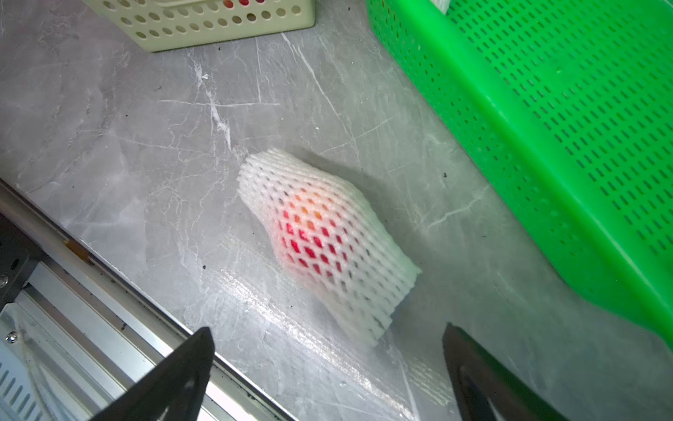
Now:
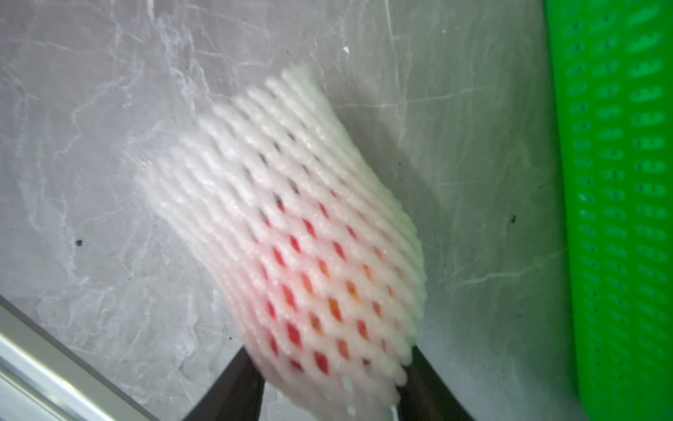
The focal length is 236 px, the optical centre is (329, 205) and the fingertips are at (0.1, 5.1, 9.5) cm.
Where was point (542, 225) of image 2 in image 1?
[466, 172]
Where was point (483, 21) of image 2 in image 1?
[379, 90]
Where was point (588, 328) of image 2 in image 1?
[535, 219]
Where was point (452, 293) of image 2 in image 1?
[427, 235]
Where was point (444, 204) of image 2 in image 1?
[397, 181]
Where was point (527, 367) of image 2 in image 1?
[514, 275]
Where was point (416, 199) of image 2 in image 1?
[378, 185]
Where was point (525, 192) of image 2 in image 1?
[444, 157]
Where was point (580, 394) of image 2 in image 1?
[565, 280]
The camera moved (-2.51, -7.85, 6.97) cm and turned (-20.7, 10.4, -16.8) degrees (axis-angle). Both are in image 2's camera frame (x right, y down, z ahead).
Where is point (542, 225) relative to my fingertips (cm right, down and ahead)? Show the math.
In image 1: (466, 172)
Lens distortion: small
Corrected for the turn = (466, 172) rotated by (20.7, -10.4, 16.8) degrees = (439, 122)
Parallax in x = 439 − 542 = -103 px
Pixels from centre = 439 − 329 = 110 px
Depth = (focal length × move right − pixels from centre × move ahead) / parallax = (236 × (-2.51) − 110 × 6.97) / (-103) = (-592.36 − 766.7) / (-103) = -1359.06 / (-103) = 13.2 cm
Right of the camera = (x − centre x) × depth / focal length = (542 − 329) × 13.2 / 236 = 11.9 cm
Down from the camera = (y − centre y) × depth / focal length = (225 − 205) × 13.2 / 236 = 1.1 cm
Offset = (right, down, depth) − fingertips = (11.9, 1.1, 13.2) − (0.1, 5.1, 9.5) = (11.8, -4.0, 3.7) cm
Between the fingers? no
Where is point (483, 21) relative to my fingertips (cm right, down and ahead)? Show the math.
In image 1: (379, 90)
Lens distortion: small, but non-square pixels can throw off triangulation
Depth ≈ 11.3 cm
Right of the camera ≈ 7.4 cm
Down from the camera ≈ -8.2 cm
Offset = (right, down, depth) − fingertips = (7.4, -8.2, 11.3) − (0.1, 5.1, 9.5) = (7.3, -13.3, 1.8) cm
Between the fingers? no
